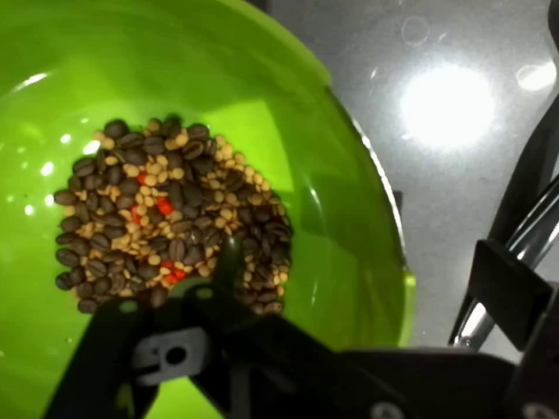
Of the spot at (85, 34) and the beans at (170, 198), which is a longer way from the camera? The beans at (170, 198) is further away.
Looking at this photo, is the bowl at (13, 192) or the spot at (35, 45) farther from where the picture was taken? That would be the bowl at (13, 192).
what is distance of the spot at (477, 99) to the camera I'd estimate 202 millimeters.
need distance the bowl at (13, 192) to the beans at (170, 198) Looks like 71 millimeters.
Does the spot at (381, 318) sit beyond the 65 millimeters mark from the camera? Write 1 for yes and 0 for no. 1
